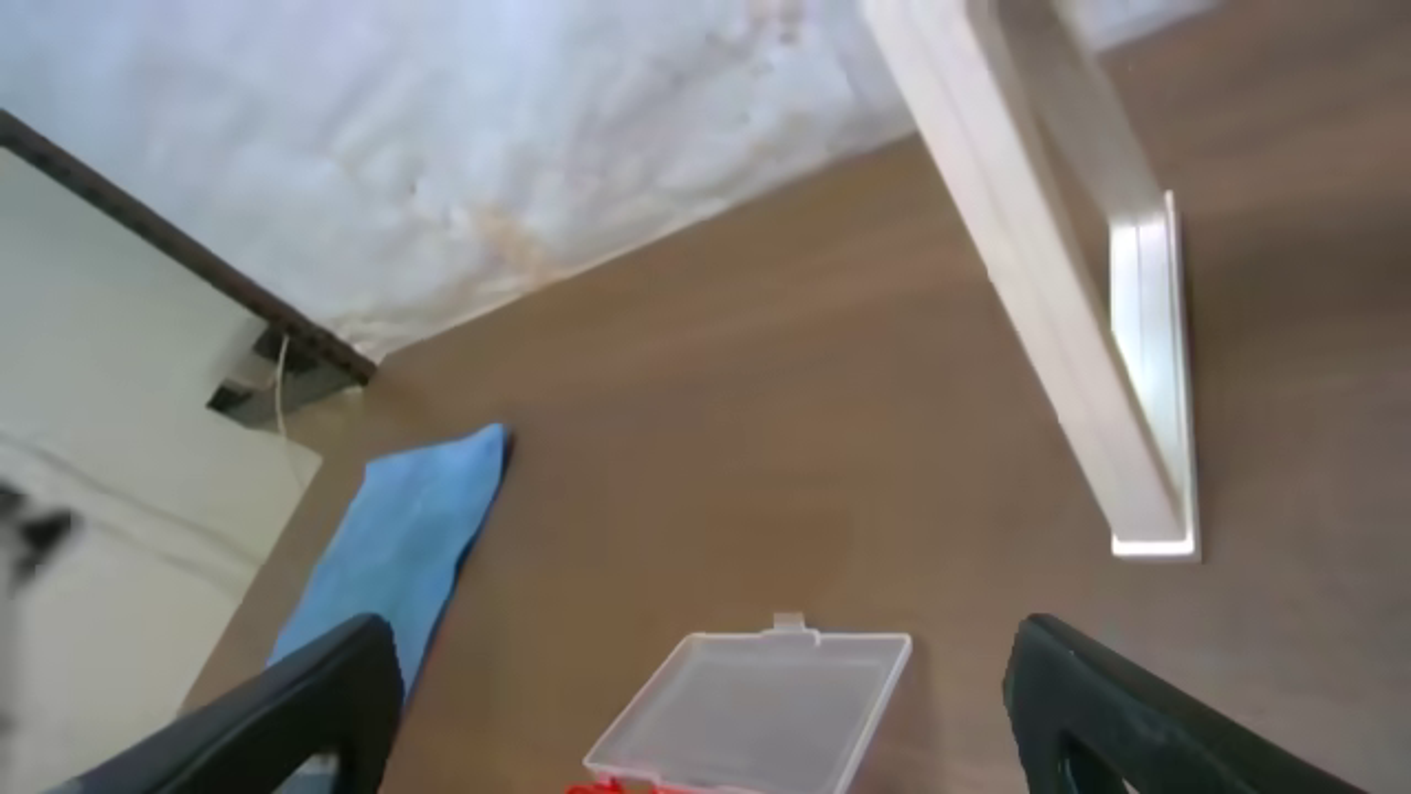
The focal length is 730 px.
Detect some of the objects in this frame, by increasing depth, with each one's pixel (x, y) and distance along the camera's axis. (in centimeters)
- white wooden frame: [975, 76]; 16.0 cm
- clear plastic box: [783, 709]; 30.3 cm
- blue cloth: [397, 550]; 66.1 cm

